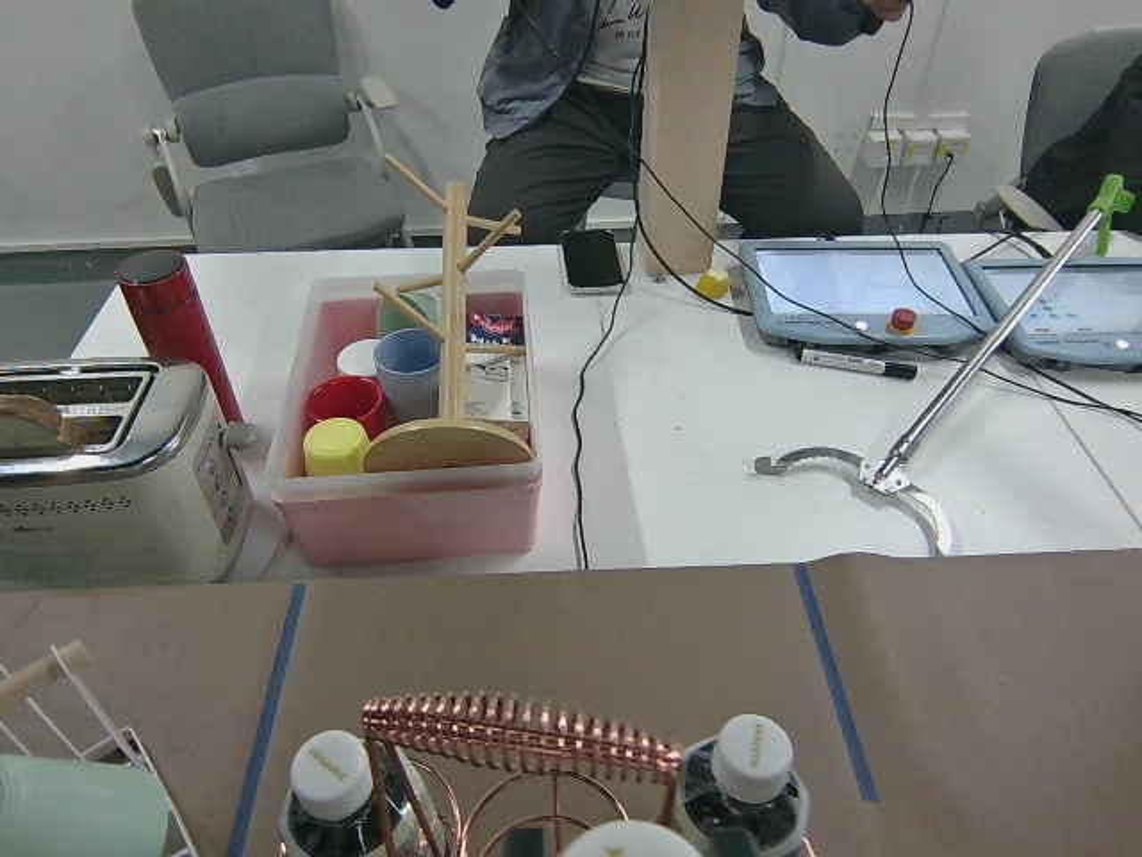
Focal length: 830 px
Please work out how wide the white cap seen at (752, 759) is. Reply in plain English.
The estimated width of the white cap seen at (752, 759) is 30 mm.

